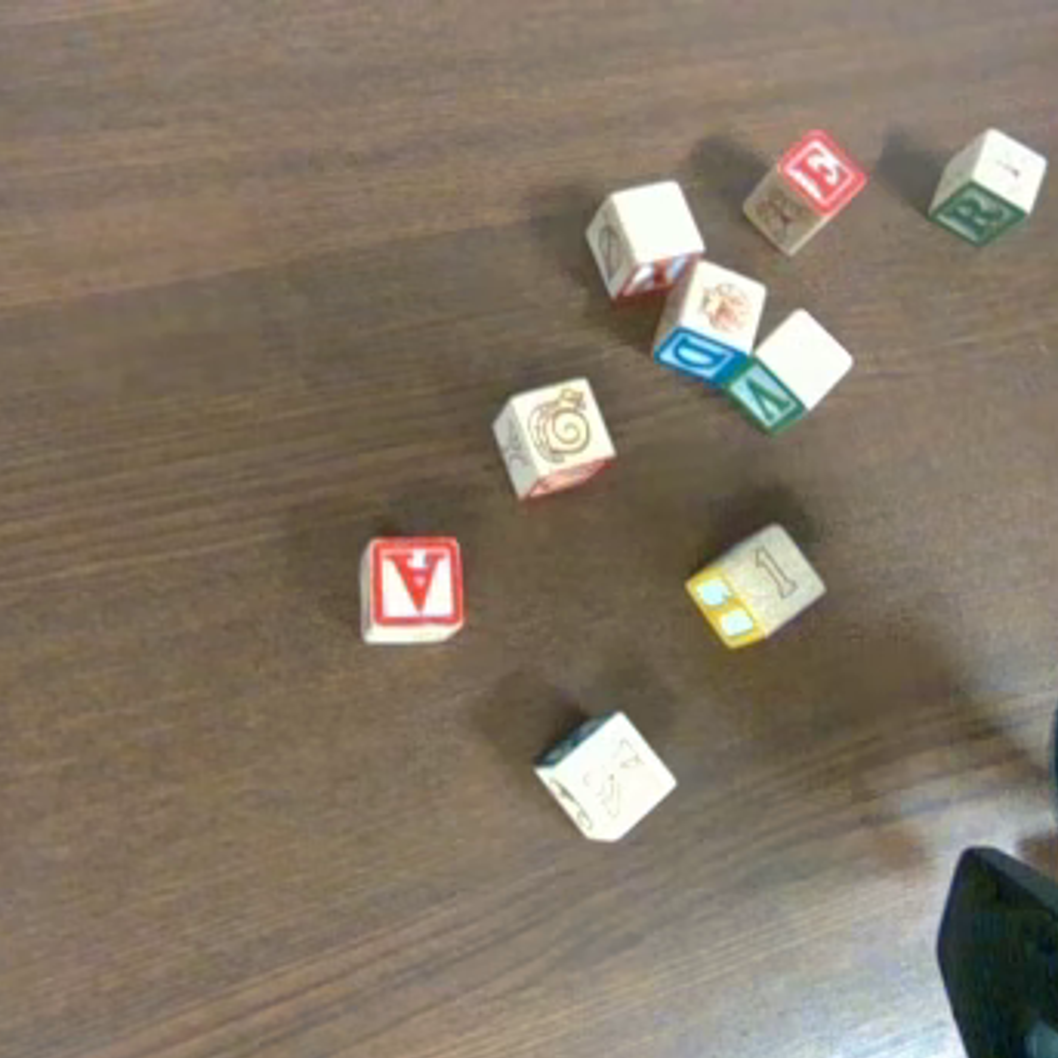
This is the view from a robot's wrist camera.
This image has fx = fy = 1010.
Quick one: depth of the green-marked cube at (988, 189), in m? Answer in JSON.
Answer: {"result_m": 0.421}
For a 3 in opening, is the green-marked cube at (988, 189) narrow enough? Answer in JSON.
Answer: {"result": true}
